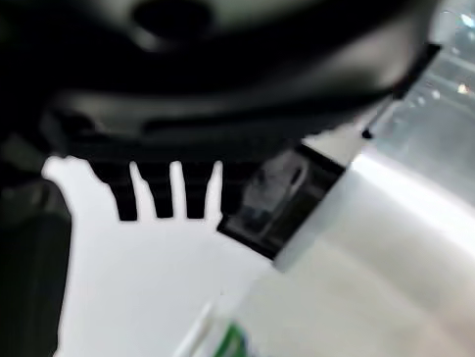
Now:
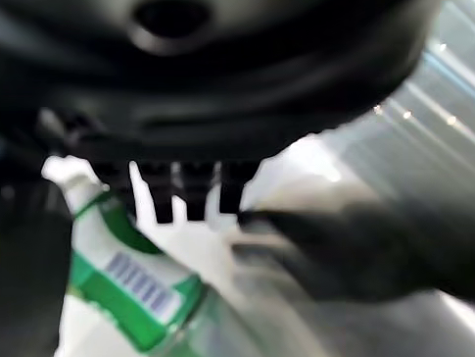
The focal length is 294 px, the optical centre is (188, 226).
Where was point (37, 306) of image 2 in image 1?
on the gripper
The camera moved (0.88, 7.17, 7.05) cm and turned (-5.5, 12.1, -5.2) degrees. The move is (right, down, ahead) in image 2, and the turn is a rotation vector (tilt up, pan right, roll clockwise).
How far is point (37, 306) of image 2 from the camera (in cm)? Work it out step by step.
In image 1: it moves with the camera, so can't triangulate
Depth by eye ≈ 6.4 cm
